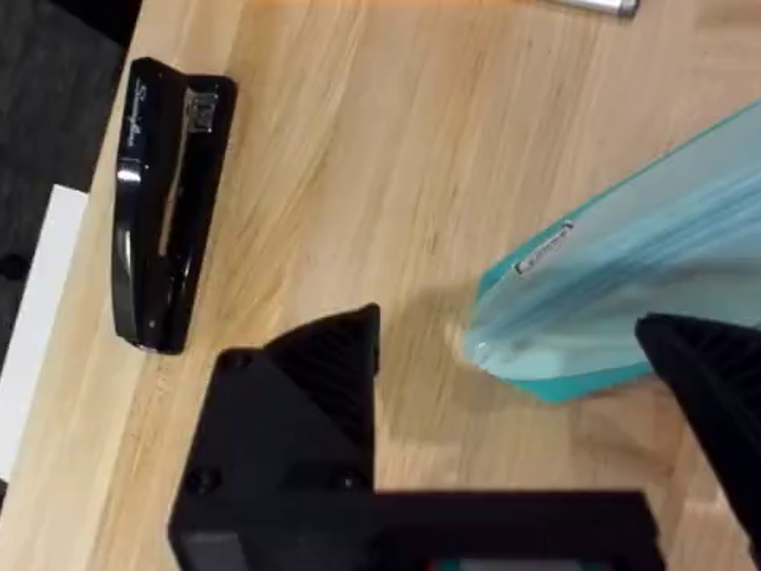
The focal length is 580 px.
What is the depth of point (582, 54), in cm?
31.2
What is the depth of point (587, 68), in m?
0.311
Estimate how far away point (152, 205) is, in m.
0.347
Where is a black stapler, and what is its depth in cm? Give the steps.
Location: (178, 111)
Opposite edges: (132, 343), (184, 76)
Span in the image = sqrt((184 - 132)^2 + (343 - 76)^2) = 272 px
Actual span: about 16.6 cm
Distance = focal length * actual span / span in the image = 580 * 16.6 / 272 = 35.4 cm
